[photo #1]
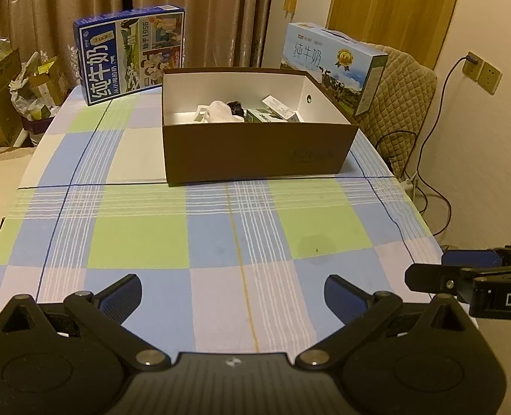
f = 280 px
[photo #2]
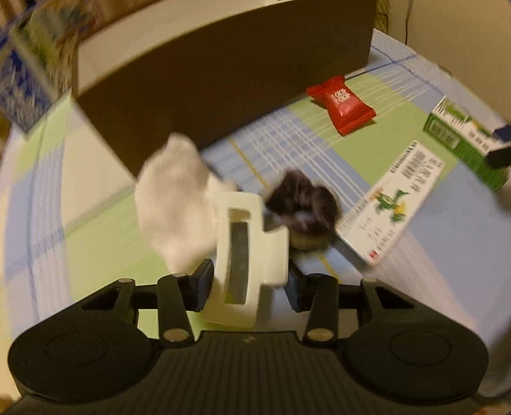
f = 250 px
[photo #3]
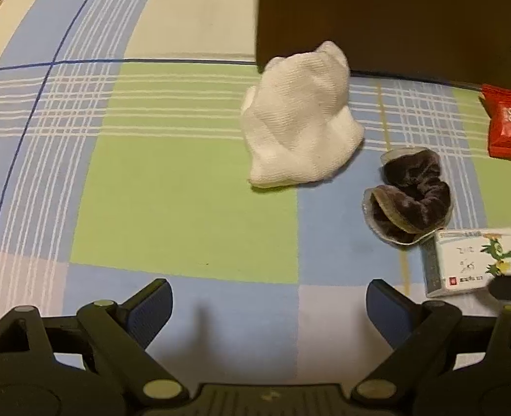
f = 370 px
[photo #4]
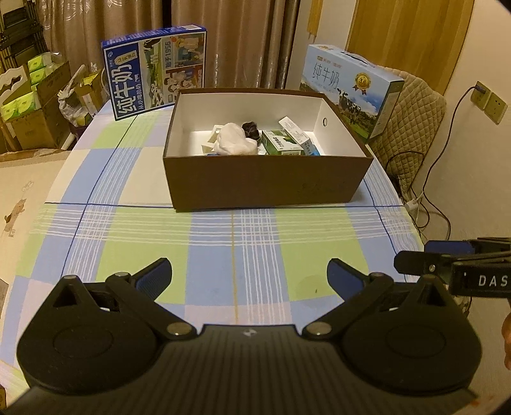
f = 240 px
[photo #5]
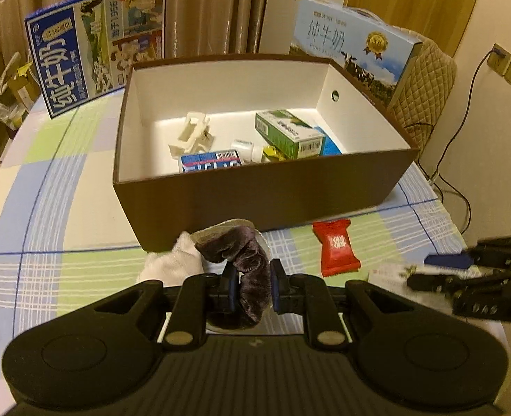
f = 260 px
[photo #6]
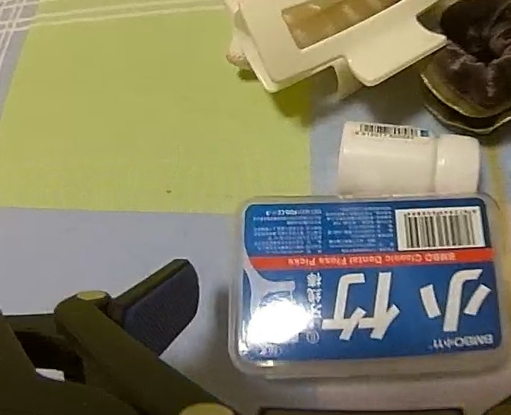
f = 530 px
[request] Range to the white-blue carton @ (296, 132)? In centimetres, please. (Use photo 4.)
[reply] Its depth is about 49.6 centimetres.
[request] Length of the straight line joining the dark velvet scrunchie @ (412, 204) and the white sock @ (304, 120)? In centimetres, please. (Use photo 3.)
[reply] Around 8.4 centimetres.
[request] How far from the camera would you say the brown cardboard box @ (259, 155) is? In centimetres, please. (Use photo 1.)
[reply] About 46.7 centimetres.
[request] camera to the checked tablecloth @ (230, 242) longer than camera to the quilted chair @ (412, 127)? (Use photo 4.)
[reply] No
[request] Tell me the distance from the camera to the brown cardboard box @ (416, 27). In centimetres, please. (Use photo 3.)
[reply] Roughly 22.4 centimetres from the viewpoint.
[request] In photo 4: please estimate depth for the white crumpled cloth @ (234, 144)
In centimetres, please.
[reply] Approximately 43.8 centimetres.
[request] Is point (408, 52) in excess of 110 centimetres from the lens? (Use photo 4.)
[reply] No
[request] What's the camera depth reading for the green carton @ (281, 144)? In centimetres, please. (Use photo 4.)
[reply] The camera is 47.3 centimetres from the green carton @ (281, 144).
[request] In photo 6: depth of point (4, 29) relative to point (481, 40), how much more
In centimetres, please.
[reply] About 7.5 centimetres further away.
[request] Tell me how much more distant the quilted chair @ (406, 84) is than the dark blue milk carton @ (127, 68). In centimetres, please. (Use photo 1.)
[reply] I'd say 24.5 centimetres.
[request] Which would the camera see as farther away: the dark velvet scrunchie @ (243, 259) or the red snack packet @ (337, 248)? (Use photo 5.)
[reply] The red snack packet is deeper.
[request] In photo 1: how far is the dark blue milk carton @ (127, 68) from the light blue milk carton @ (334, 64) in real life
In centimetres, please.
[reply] It comes to 54.0 centimetres.
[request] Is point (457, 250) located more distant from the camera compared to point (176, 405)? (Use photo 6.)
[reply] Yes
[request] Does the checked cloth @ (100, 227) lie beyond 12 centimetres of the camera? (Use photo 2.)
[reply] Yes
